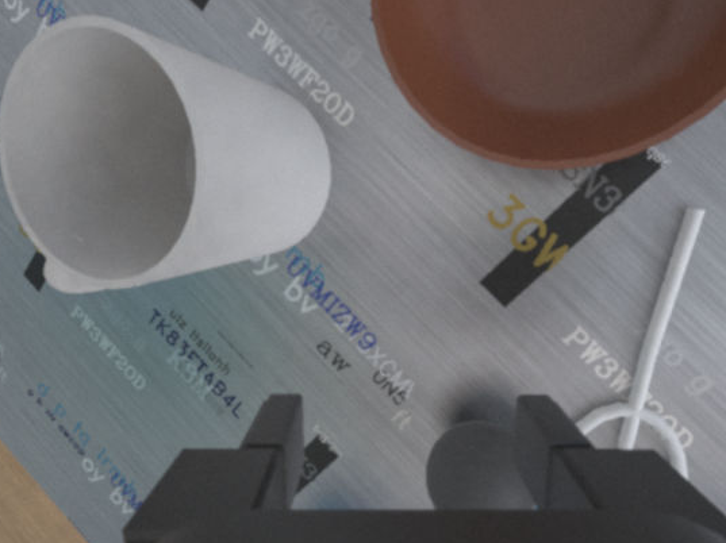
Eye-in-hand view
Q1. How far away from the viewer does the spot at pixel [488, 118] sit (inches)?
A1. It's 7.0 inches away.

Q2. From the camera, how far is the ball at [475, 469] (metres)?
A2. I'd estimate 0.177 metres.

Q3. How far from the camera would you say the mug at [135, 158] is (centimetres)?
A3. It's roughly 21.4 centimetres from the lens.

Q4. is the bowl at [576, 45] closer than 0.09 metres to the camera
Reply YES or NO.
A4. NO.

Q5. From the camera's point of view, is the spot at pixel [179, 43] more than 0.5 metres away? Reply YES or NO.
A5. NO.

